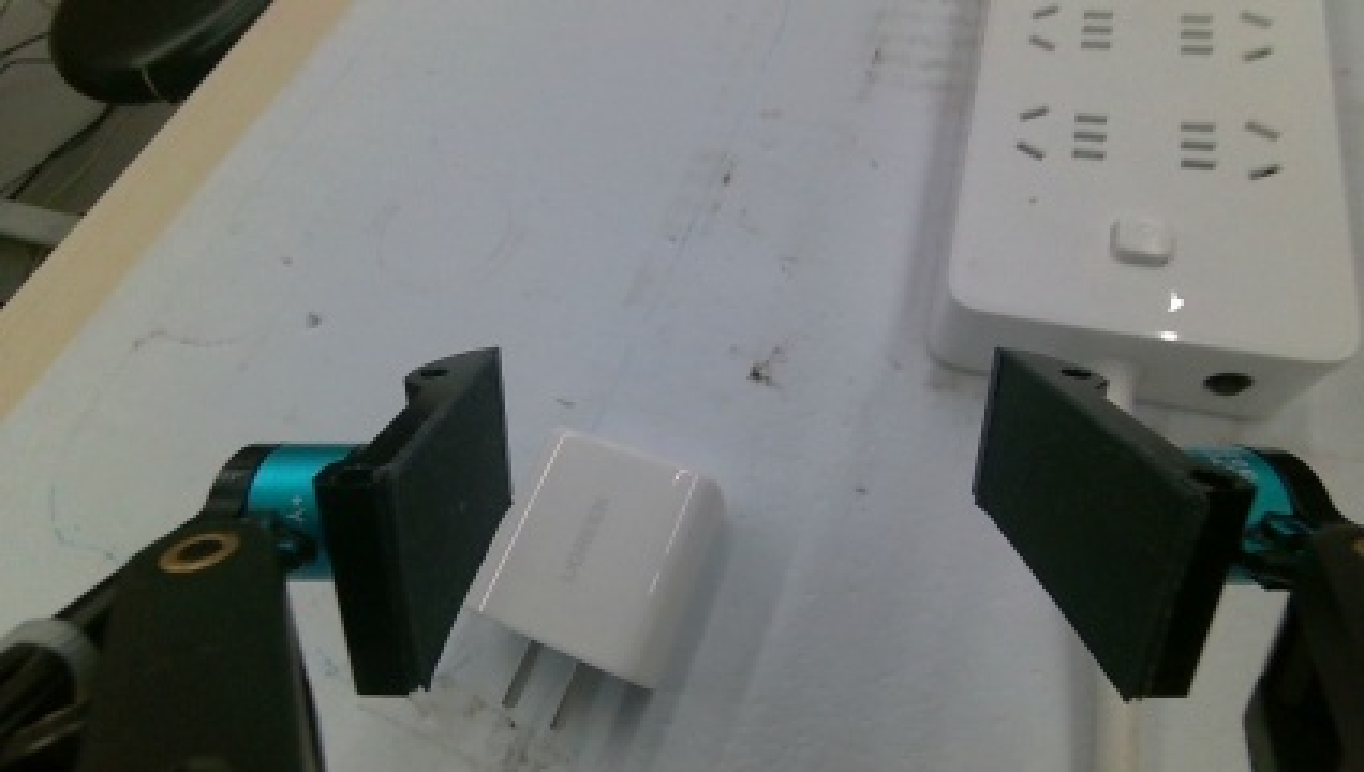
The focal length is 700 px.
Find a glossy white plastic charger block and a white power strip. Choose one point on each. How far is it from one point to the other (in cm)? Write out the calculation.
Glossy white plastic charger block: pixel (583, 583), depth ≈ 15.4 cm
White power strip: pixel (1153, 252), depth ≈ 16.3 cm
Difference in the image plane ≈ 15.2 cm
Depth difference = 16.3 - 15.4 = 0.9 cm
Total distance = √(difference in the image plane² + depth difference²) = √(15.2² + 0.9²) = 15.2 cm
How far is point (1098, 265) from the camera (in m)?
0.165
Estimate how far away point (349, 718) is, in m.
0.175
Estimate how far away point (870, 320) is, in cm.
20.3
